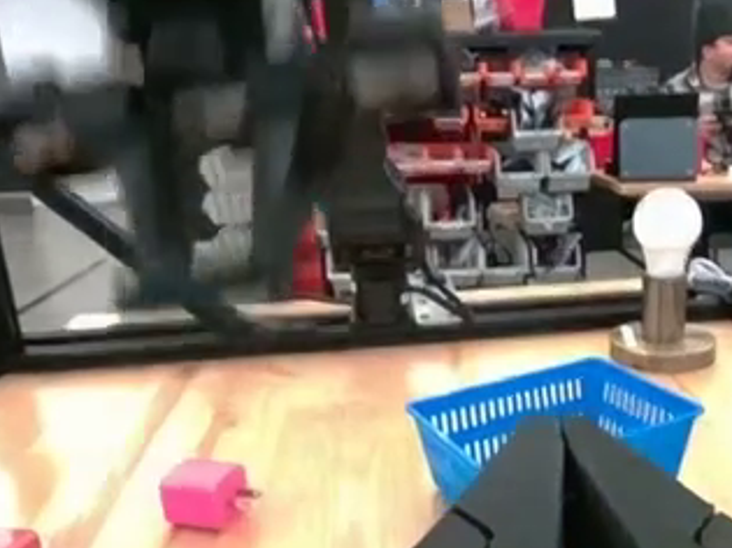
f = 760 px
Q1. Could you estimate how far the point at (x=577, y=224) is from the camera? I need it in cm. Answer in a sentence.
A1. The point at (x=577, y=224) lies at roughly 225.8 centimeters from the camera.

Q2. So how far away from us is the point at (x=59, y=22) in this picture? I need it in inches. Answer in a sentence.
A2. Relative to the camera, the point at (x=59, y=22) sits at a depth of 182.3 inches.

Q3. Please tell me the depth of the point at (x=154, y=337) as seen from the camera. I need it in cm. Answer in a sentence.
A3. The point at (x=154, y=337) appears at a camera distance of 77.2 centimeters.

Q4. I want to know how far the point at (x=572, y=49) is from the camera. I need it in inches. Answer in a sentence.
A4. The point at (x=572, y=49) is at a depth of 87.6 inches.

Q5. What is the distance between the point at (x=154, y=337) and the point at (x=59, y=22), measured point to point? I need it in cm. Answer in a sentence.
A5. As the crow flies, the point at (x=154, y=337) to the point at (x=59, y=22) is 439.3 centimeters.

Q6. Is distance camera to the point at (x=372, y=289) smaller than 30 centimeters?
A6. nope

